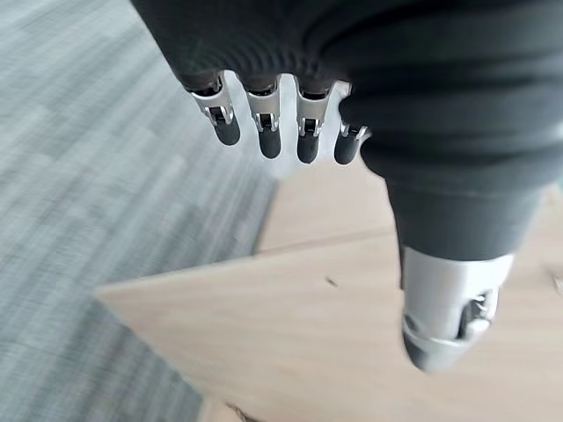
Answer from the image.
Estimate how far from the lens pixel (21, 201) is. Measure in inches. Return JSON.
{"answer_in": 21.8}

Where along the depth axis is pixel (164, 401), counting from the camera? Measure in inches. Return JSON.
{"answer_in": 26.9}

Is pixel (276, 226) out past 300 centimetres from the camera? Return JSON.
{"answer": false}

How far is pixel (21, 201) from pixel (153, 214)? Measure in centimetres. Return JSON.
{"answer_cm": 26.6}

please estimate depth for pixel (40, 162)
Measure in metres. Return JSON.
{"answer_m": 0.591}

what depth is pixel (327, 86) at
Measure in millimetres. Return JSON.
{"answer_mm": 130}

